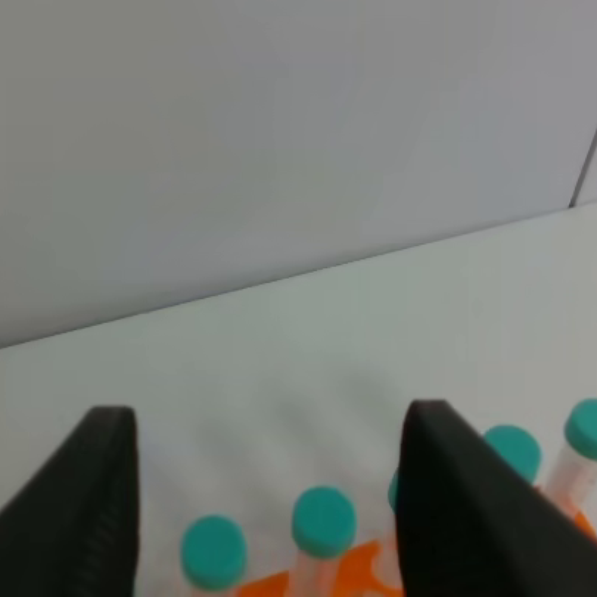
**Question:** am I lined up on the teal-green screw cap seen at (214, 553) to within 0.05 m
**Answer:** No.

**Question:** I want to point straight at the test tube seen at (325, 516). In my camera view, up or down?
**Answer:** Down.

**Question:** Give the along-axis distance from the fingertip plane to the teal-green screw cap seen at (214, 553). Answer in metres.
**Answer:** Roughly 0.111 m.

**Question:** what's the side-to-side gap from the fingers to the test tube seen at (325, 516)
Answer in metres.
**Answer:** 0.021 m to the right.

**Question:** tcp to the test tube seen at (325, 516) along the approach axis, how far
Answer in metres.
**Answer:** Roughly 0.123 m.

